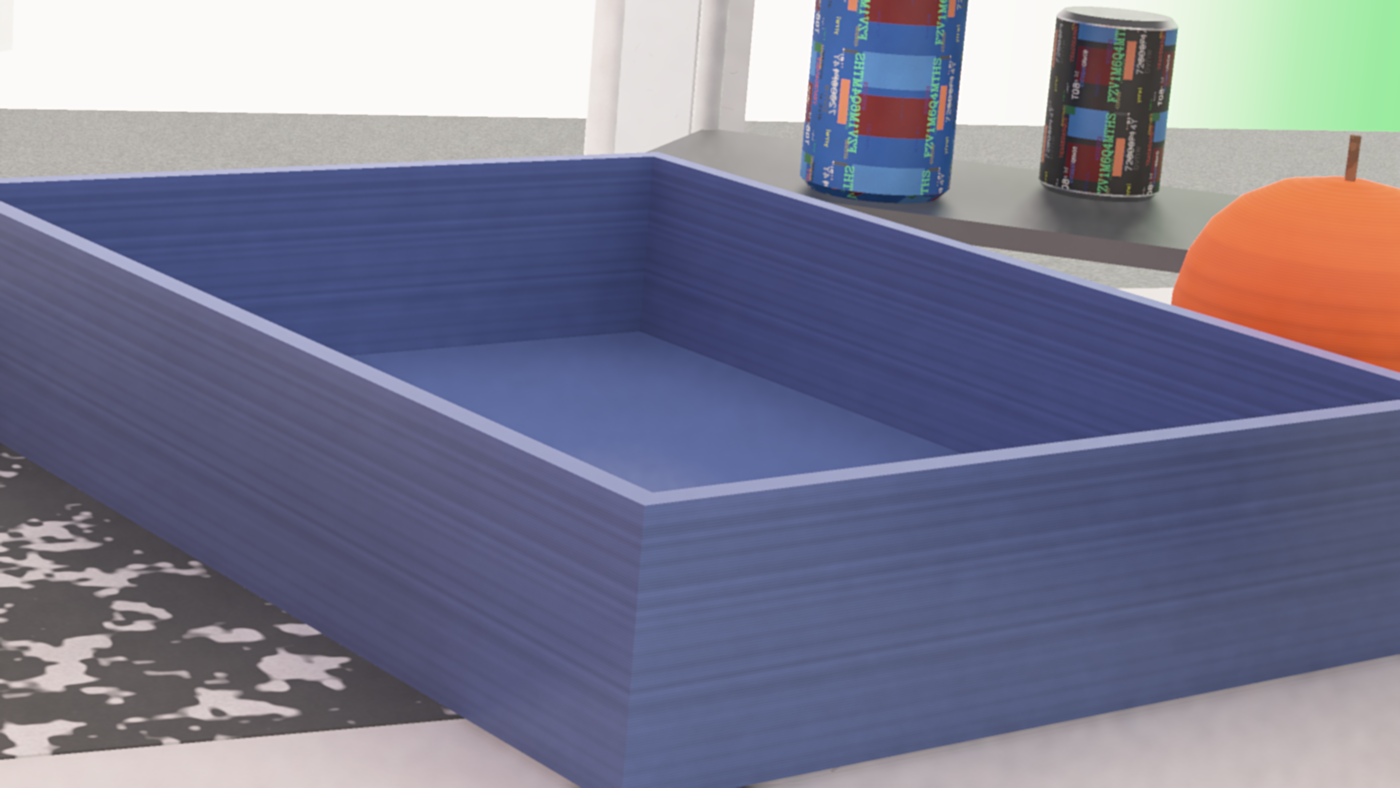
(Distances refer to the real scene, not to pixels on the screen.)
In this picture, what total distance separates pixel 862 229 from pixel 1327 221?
0.339 feet

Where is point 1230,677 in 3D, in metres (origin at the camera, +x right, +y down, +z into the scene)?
(0.093, 0.050, 0.525)

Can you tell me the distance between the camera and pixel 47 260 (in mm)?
590

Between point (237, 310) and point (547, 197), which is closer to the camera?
point (237, 310)

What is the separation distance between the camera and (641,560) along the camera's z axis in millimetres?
438

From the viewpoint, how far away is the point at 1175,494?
1.655 feet

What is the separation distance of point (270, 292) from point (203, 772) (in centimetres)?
24.8

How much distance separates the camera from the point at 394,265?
2.303 ft

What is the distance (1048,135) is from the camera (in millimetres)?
1826

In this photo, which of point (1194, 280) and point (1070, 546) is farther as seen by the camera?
point (1194, 280)

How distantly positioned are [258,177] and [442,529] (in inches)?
8.45

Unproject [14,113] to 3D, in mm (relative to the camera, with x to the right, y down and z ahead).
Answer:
(-1146, -469, 5011)

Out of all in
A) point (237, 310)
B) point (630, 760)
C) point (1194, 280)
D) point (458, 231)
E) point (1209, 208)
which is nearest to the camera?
point (630, 760)

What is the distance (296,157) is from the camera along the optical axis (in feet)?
15.801

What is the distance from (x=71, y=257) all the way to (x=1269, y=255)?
10.00 inches

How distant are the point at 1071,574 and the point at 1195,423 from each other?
0.116m

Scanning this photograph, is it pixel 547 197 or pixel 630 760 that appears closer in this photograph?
pixel 630 760

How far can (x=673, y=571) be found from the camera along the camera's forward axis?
44.2 cm

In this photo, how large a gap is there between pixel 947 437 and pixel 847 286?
46 millimetres

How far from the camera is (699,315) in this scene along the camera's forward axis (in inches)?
28.75

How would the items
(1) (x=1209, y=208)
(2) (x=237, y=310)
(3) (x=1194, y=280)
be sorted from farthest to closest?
(1) (x=1209, y=208) > (3) (x=1194, y=280) > (2) (x=237, y=310)

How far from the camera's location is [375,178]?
69.3 centimetres

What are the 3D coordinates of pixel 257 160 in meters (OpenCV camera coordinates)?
(-0.702, -0.371, 4.760)
